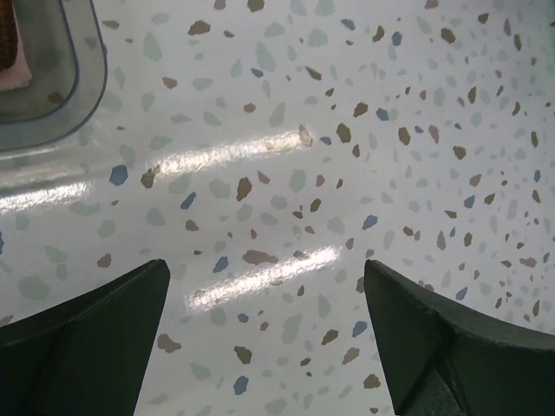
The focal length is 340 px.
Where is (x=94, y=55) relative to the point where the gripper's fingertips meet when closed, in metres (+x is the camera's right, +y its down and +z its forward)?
(-0.085, -0.101, 0.017)

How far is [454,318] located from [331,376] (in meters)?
0.26

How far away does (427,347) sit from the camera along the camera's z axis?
0.281 feet

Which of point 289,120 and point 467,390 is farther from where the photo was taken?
point 289,120

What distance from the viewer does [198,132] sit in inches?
10.63

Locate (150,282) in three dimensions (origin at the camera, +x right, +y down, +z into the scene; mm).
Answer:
(-50, 27, 127)

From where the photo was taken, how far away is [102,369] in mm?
93

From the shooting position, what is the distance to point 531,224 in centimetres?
41.3

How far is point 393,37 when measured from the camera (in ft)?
1.11

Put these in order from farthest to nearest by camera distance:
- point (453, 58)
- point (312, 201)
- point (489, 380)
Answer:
1. point (453, 58)
2. point (312, 201)
3. point (489, 380)

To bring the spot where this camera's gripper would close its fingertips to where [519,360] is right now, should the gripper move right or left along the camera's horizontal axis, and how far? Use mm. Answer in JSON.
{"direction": "right", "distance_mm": 46}

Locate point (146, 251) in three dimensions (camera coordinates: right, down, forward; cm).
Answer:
(-10.4, 3.1, 25.6)

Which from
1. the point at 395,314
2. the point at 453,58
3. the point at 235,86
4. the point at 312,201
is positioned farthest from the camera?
the point at 453,58

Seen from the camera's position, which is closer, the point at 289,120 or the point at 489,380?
the point at 489,380

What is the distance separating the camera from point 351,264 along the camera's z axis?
1.053 feet

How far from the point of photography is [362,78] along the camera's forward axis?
0.33m

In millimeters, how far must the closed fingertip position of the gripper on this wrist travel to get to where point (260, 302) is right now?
151

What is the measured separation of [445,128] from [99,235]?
34.8 cm

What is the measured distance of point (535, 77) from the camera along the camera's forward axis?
41.6 centimetres

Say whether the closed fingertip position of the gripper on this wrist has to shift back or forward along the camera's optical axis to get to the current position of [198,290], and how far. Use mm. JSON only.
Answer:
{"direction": "forward", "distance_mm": 122}

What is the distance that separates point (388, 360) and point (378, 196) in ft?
0.77

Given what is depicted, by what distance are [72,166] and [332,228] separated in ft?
0.70

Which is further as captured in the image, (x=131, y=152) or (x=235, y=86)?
(x=235, y=86)

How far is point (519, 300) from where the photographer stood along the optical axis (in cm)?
40.5

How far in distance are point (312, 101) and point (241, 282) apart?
17.2cm

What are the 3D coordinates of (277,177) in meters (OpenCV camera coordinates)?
(-0.005, -0.029, 0.294)

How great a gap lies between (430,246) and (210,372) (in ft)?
0.81
